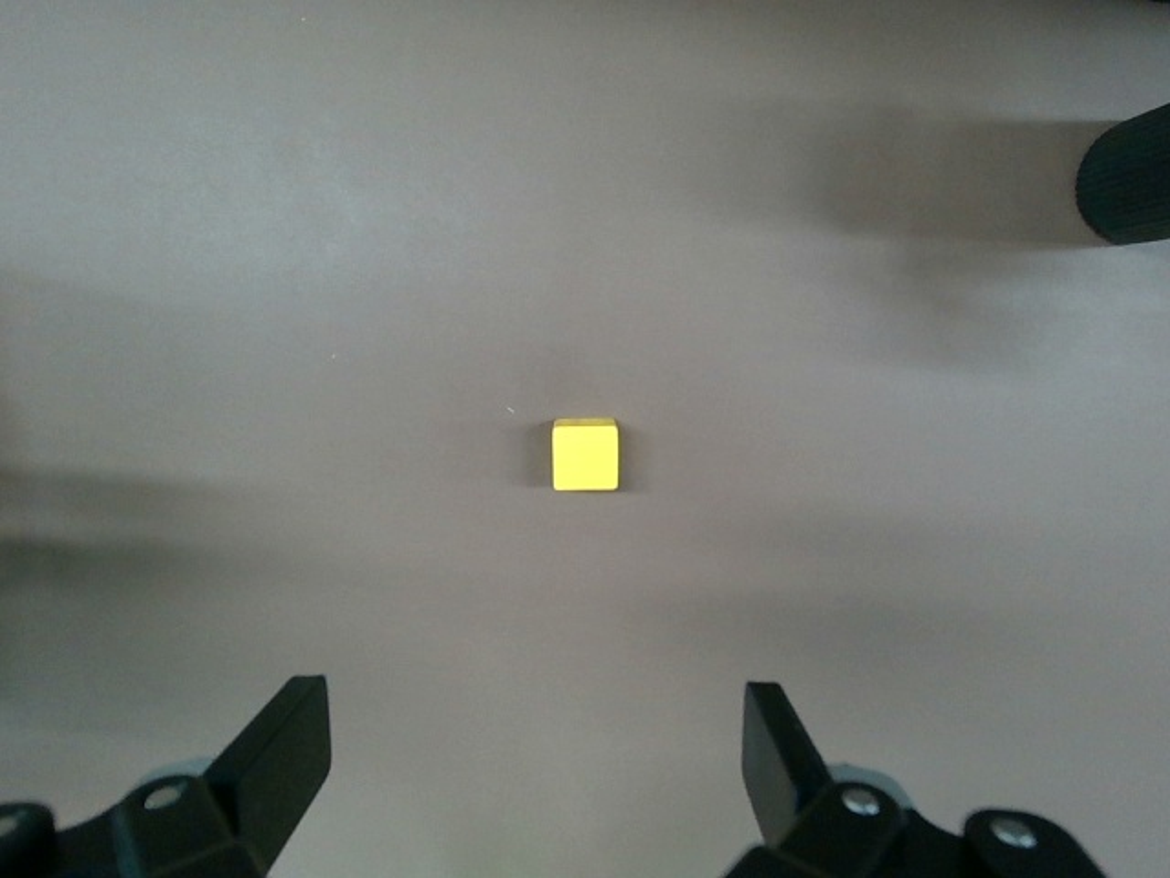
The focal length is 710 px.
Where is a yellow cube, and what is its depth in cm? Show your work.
Position in the image: (582, 439)
Edge pixels: (585, 419), (585, 489)
Size in pixels = 489 − 419 = 70 px
Actual size ≈ 5.3 cm
Depth = focal length × actual size / size in pixels = 710 × 5.3 / 70 = 53.8 cm
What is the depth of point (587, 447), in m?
0.538
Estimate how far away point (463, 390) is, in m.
0.580
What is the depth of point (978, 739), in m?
0.634
